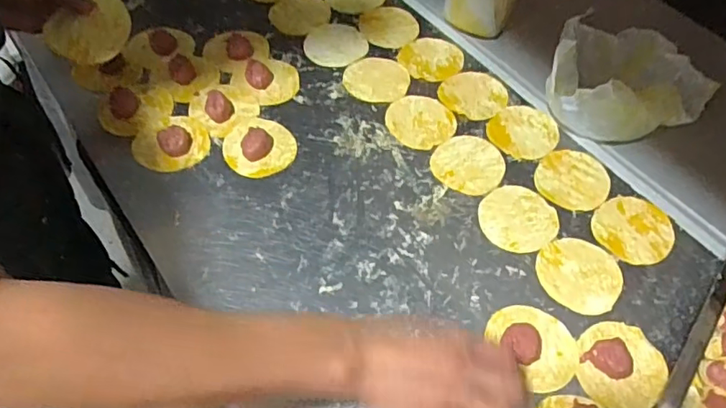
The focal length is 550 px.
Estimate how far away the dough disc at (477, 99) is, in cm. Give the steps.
Endpoints: (437, 96), (509, 96)
Actual size ≈ 9.3 cm
Apparent size = 509 - 437 = 72 px
Distance from the camera = focal length * actual size / apparent size = 550 * 9.3 / 72 = 71.0 cm
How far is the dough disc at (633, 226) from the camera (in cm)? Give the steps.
Endpoints: (590, 230), (674, 230)
Actual size ≈ 9.1 cm
Apparent size = 674 - 590 = 84 px
Distance from the camera = focal length * actual size / apparent size = 550 * 9.1 / 84 = 59.6 cm
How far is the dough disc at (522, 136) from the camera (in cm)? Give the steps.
Endpoints: (485, 132), (559, 132)
Actual size ≈ 9.0 cm
Apparent size = 559 - 485 = 74 px
Distance from the camera = focal length * actual size / apparent size = 550 * 9.0 / 74 = 66.9 cm
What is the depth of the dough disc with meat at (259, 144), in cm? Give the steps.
Endpoints: (221, 147), (298, 147)
Actual size ≈ 8.8 cm
Apparent size = 298 - 221 = 77 px
Distance from the camera = focal length * actual size / apparent size = 550 * 8.8 / 77 = 62.9 cm
